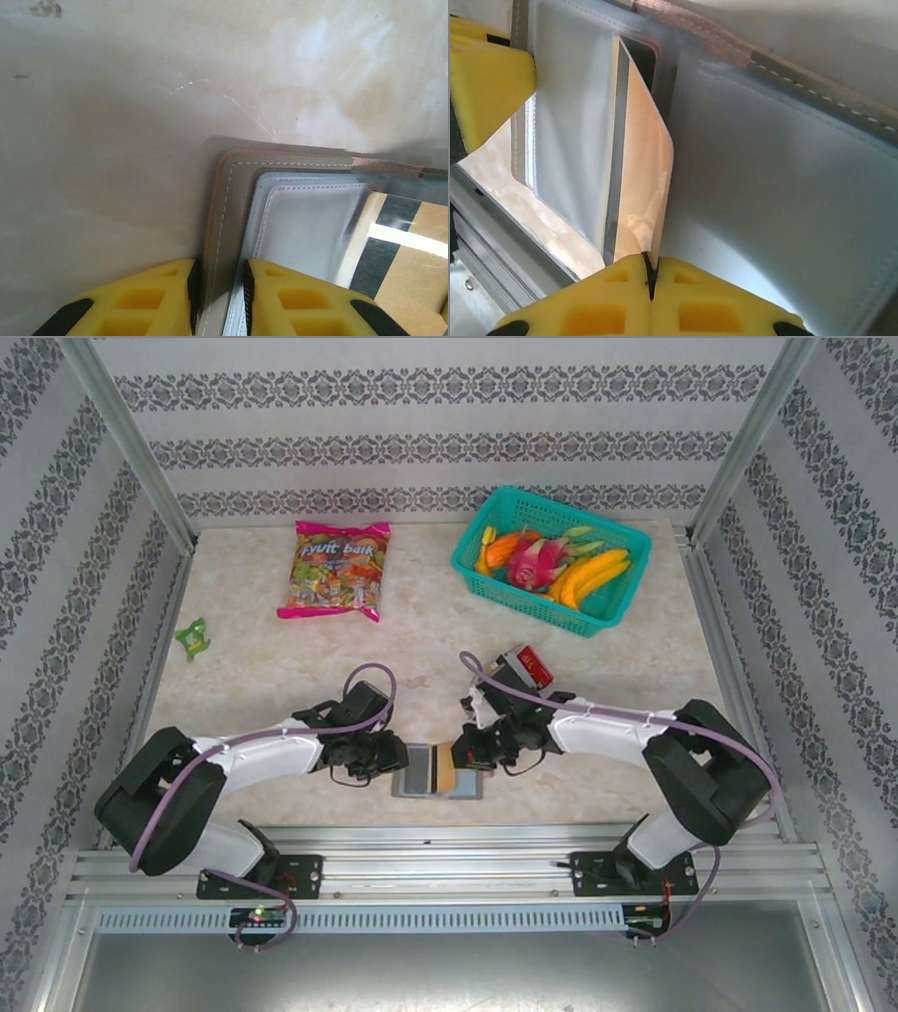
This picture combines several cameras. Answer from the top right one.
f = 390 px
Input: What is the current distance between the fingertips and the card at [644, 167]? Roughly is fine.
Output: roughly 3 centimetres
